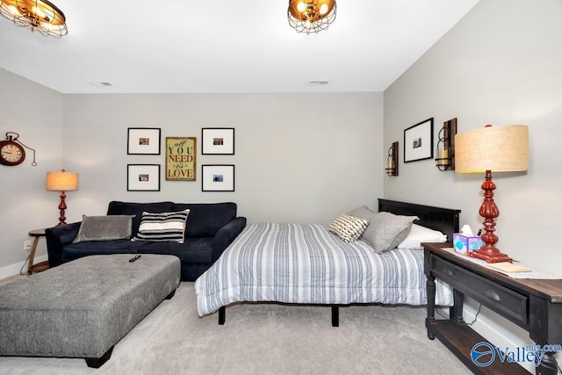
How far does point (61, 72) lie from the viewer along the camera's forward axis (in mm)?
2951

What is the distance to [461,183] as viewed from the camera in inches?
78.2

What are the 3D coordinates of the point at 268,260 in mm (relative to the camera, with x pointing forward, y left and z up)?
(1872, 104, -593)

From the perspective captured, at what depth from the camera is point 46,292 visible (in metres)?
1.58

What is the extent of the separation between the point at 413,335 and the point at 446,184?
135 centimetres

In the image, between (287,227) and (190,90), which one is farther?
(190,90)

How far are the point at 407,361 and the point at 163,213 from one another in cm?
303

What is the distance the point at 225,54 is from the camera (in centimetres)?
252

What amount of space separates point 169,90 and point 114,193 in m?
1.83

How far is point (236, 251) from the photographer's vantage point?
6.40ft

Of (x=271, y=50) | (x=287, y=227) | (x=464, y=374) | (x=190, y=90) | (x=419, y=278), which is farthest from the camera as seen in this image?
(x=190, y=90)

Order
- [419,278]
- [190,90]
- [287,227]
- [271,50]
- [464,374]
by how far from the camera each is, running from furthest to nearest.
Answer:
[190,90], [287,227], [271,50], [419,278], [464,374]

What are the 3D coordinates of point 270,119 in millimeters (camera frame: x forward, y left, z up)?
(3590, 171, 1055)

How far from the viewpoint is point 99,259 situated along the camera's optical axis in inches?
88.6

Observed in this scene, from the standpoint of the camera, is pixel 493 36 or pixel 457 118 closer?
pixel 493 36

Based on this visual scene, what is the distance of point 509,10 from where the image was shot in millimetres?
1558

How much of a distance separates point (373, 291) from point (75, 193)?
4.42 meters

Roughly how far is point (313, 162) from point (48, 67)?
11.8 feet

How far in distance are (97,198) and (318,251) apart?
364 centimetres

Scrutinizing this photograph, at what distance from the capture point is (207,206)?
11.0ft

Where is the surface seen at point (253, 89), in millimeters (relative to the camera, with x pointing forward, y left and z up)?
(3447, 414, 1473)

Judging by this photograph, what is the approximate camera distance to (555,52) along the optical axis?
1.31m

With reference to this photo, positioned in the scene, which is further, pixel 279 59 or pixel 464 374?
pixel 279 59
